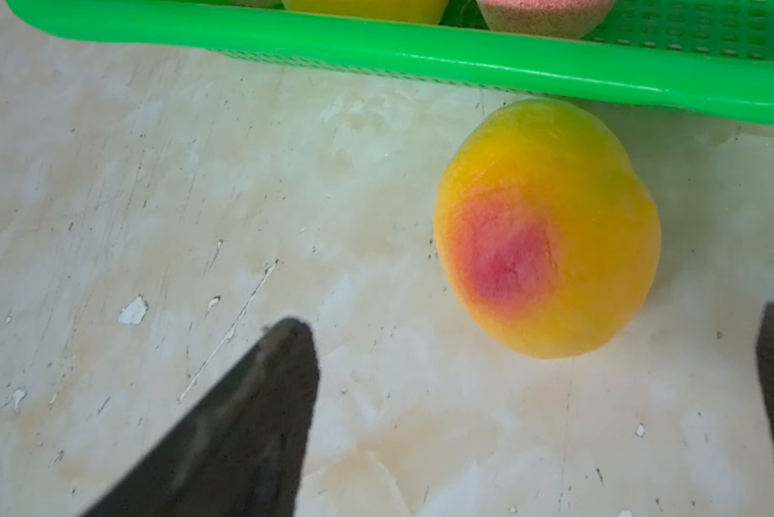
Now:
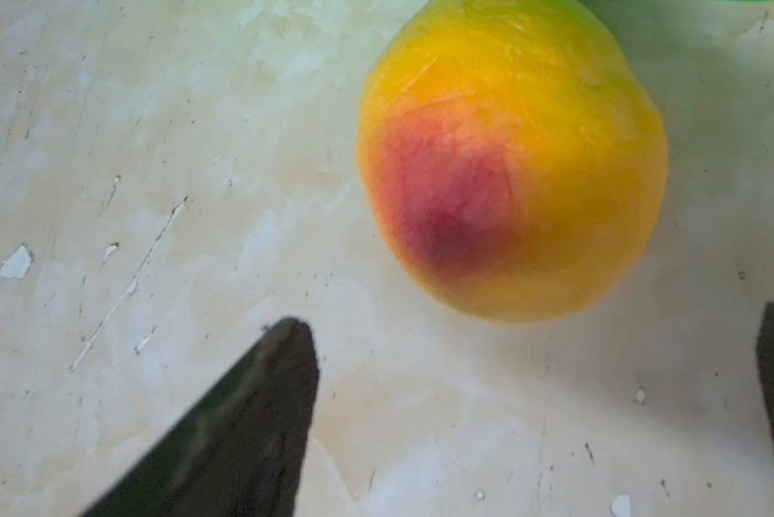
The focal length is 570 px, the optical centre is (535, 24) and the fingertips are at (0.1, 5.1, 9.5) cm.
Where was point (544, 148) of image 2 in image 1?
[573, 223]
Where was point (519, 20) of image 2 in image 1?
[556, 132]
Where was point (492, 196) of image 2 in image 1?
[537, 256]
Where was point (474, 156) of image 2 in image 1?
[525, 227]
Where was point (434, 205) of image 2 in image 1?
[496, 261]
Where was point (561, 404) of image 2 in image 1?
[578, 436]
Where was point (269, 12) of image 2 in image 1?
[347, 110]
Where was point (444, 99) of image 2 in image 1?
[504, 186]
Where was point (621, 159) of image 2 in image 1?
[627, 234]
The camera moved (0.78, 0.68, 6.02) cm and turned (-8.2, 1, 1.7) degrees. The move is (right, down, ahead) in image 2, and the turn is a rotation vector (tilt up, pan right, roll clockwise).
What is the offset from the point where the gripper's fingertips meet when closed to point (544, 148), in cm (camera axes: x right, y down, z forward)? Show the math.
In image 1: (573, 223)
Lens distortion: small
Without the rotation = (573, 223) rotated by (8.2, -1, -1.7) degrees = (566, 134)
Parallax in x = 566 - 544 = 22 px
Pixels from centre = 566 - 535 = 31 px
Depth = (focal length * move right - pixels from centre * move ahead) / parallax = (570 * 0.78 - 31 * 6.02) / 22 = (444.6 - 186.62) / 22 = 257.98 / 22 = 11.7 cm
Right of the camera = (x - centre x) * depth / focal length = (544 - 535) * 11.7 / 570 = 0.2 cm
Down from the camera = (y - centre y) * depth / focal length = (148 - 24) * 11.7 / 570 = 2.5 cm
Offset = (right, down, depth) - fingertips = (0.2, 2.5, 11.7) - (0.1, 5.1, 9.5) = (0.1, -2.6, 2.2) cm
Would the fingertips close on that exact spot? no
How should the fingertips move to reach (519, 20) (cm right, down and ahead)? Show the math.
In image 1: (556, 132)
Lens distortion: small
Without the rotation = (556, 132) rotated by (8.2, -1, -1.7) degrees = (548, 49)
Parallax in x = 548 - 519 = 29 px
Pixels from centre = 548 - 535 = 13 px
Depth = (focal length * move right - pixels from centre * move ahead) / parallax = (570 * 0.78 - 13 * 6.02) / 29 = (444.6 - 78.26) / 29 = 366.34 / 29 = 12.6 cm
Right of the camera = (x - centre x) * depth / focal length = (519 - 535) * 12.6 / 570 = -0.4 cm
Down from the camera = (y - centre y) * depth / focal length = (20 - 24) * 12.6 / 570 = -0.1 cm
Offset = (right, down, depth) - fingertips = (-0.4, -0.1, 12.6) - (0.1, 5.1, 9.5) = (-0.5, -5.2, 3.1) cm
Would the fingertips close on that exact spot? no
